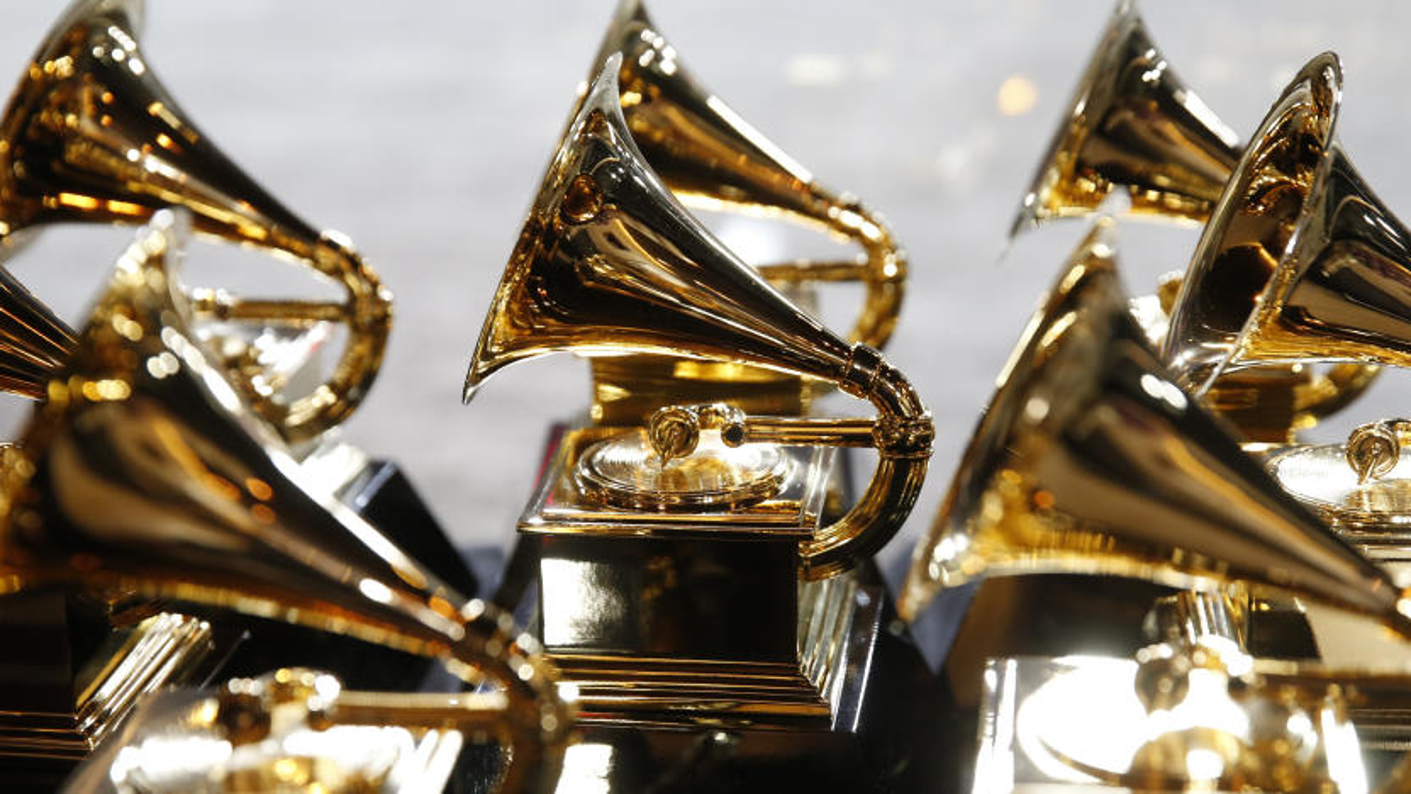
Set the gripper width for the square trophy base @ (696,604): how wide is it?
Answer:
122 millimetres
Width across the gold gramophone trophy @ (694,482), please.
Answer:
140 millimetres
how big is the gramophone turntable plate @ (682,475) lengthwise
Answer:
73 millimetres
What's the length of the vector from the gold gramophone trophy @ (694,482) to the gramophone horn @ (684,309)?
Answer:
60 millimetres
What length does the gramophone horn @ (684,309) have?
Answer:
160 millimetres
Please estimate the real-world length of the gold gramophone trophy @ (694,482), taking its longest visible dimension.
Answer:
230 millimetres
